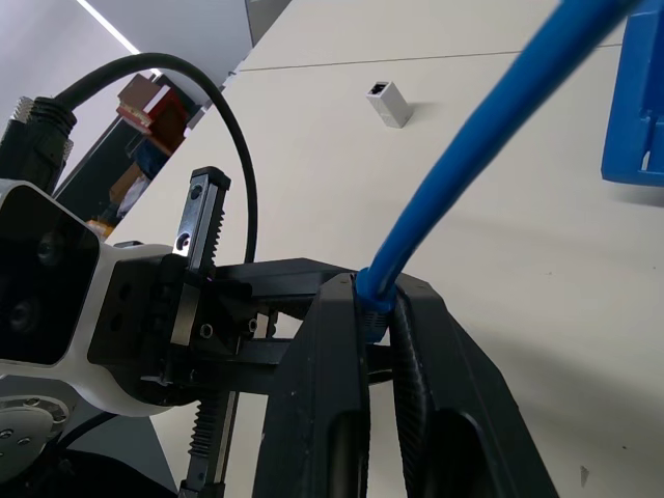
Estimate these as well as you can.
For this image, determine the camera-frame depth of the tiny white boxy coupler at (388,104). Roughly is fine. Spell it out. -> Thirty-one centimetres.
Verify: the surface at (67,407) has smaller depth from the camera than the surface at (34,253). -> No.
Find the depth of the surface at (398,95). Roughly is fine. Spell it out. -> Thirty-one centimetres.
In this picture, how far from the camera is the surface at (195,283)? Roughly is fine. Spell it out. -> Fifteen centimetres.
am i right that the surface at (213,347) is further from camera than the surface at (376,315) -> Yes.
